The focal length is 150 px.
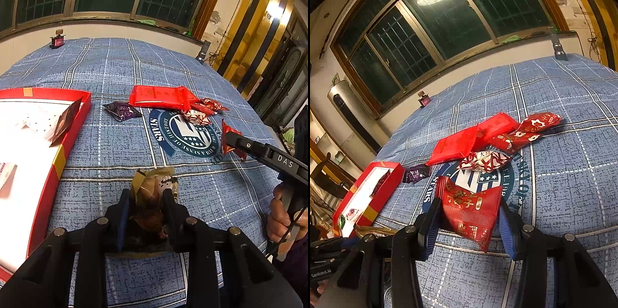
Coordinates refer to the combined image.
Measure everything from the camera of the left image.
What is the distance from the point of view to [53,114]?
171mm

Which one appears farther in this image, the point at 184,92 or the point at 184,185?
the point at 184,92

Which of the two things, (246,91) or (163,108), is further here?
(246,91)

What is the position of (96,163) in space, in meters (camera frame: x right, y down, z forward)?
(-0.068, 0.011, 0.164)

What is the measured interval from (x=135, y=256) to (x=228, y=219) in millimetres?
129

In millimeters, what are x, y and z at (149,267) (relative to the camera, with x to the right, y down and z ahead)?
(-3, 106, 106)

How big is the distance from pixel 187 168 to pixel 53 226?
178mm

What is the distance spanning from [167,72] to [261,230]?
415 mm

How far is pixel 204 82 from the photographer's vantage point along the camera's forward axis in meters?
0.388

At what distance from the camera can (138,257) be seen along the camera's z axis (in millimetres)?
109

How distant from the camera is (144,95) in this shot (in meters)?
0.250

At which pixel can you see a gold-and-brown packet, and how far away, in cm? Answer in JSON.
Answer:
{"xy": [153, 187], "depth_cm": 11.3}

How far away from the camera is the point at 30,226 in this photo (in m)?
0.087

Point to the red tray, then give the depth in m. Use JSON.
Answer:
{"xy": [58, 163], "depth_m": 0.124}

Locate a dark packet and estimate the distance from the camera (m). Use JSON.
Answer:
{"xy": [65, 120], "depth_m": 0.148}

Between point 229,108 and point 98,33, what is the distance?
1283mm

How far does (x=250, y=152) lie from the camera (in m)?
0.154

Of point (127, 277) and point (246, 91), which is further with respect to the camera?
point (246, 91)

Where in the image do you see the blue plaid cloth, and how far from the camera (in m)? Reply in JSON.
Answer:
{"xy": [110, 132], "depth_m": 0.198}

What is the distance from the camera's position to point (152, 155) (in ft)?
0.639

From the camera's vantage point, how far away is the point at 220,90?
1.368 feet
